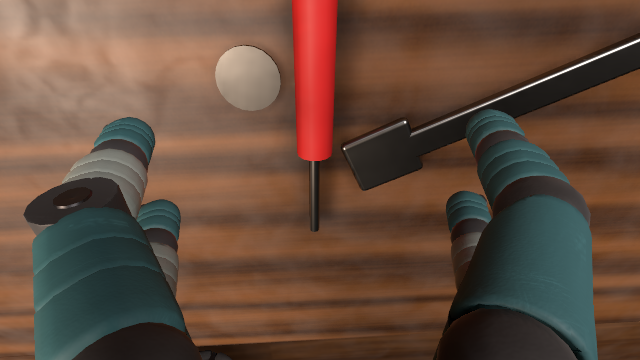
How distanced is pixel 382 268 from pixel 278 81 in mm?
200

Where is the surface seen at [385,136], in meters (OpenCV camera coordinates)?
(0.045, -0.030, 0.213)

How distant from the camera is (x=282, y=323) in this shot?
345 millimetres

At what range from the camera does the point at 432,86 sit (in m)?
0.203

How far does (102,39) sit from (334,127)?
0.148 metres

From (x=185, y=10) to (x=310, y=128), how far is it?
0.095 metres

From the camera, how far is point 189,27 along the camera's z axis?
17.9 cm

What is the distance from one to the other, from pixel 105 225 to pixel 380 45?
174mm

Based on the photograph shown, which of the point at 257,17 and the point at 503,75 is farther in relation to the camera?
the point at 503,75

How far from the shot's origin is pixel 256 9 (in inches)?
6.90

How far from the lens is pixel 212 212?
0.836 feet

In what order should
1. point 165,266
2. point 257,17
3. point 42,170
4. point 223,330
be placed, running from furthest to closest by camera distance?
point 223,330
point 42,170
point 257,17
point 165,266

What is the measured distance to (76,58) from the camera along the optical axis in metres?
0.186

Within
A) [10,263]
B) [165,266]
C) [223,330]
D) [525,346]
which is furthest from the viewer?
[223,330]

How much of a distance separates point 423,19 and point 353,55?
0.145 feet

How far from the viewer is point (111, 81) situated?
194mm

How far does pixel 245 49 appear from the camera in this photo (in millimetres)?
184

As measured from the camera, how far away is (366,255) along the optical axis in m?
0.289

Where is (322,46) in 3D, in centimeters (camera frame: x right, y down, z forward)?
(0.1, -7.1, 16.6)

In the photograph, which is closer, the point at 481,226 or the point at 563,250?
the point at 563,250

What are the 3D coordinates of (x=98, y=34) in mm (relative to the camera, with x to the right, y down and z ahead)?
(-127, -84, 179)

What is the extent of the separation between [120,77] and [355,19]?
0.483 ft

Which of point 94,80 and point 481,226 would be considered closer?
point 481,226
